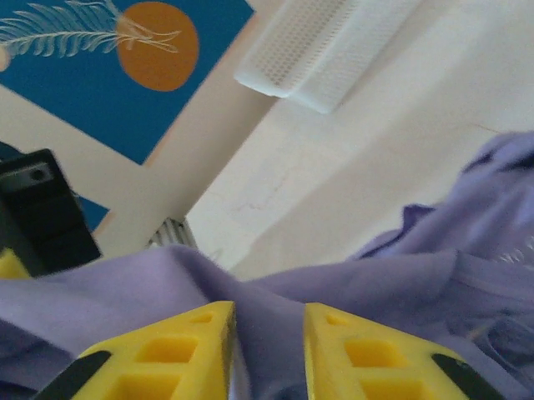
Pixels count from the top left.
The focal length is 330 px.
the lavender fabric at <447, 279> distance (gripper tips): 211 millimetres
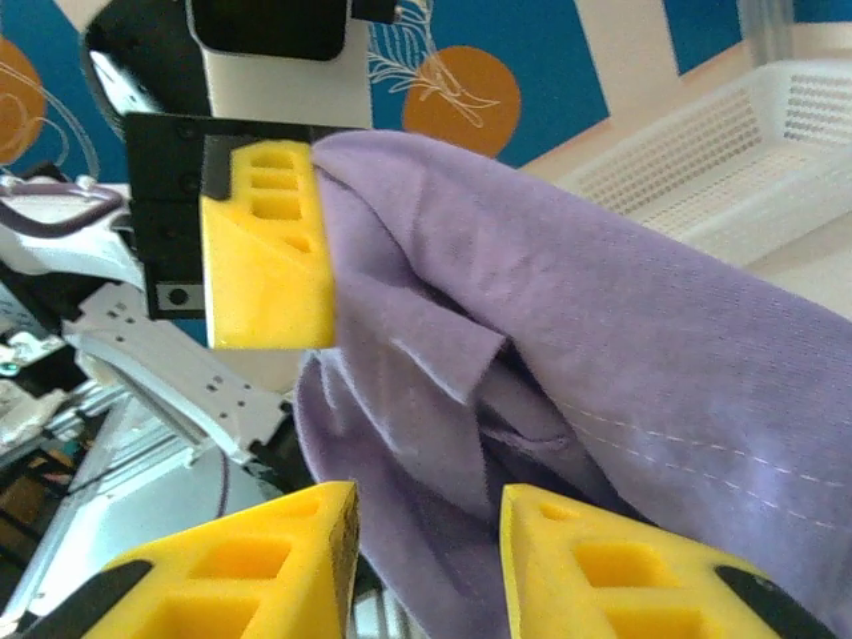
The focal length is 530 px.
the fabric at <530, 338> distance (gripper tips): 36 millimetres
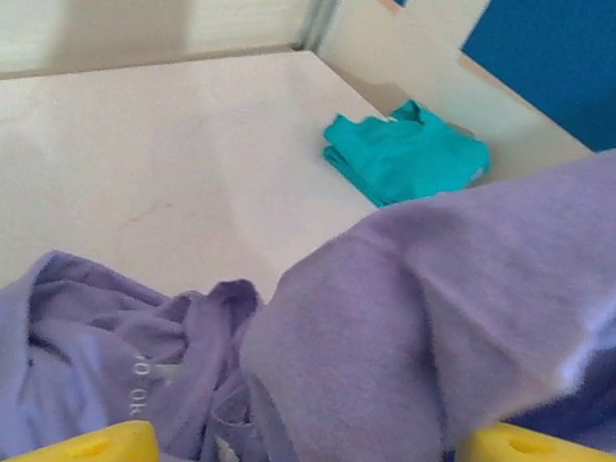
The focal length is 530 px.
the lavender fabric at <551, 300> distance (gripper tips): 48 millimetres
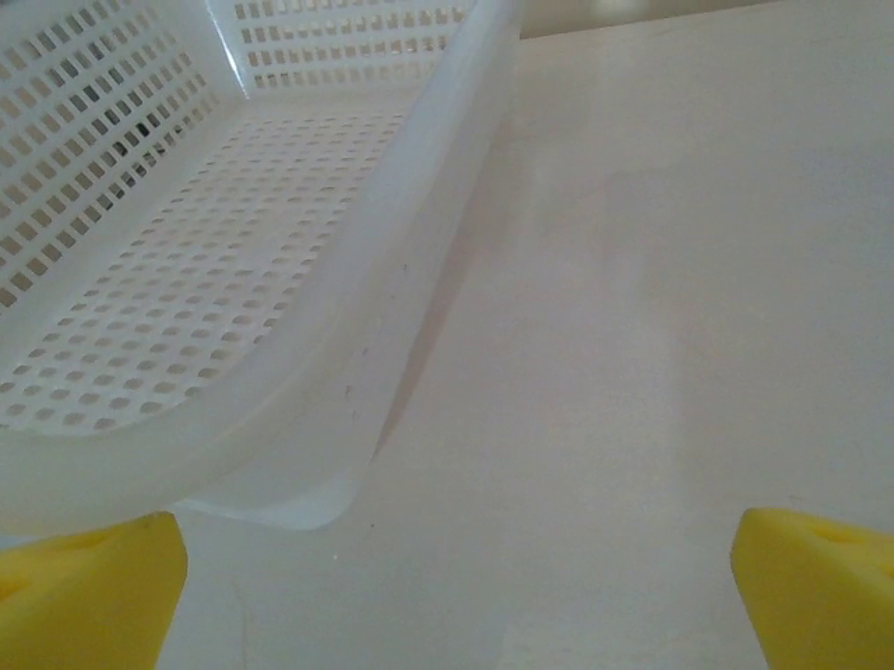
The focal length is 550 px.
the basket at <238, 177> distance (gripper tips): 283 millimetres
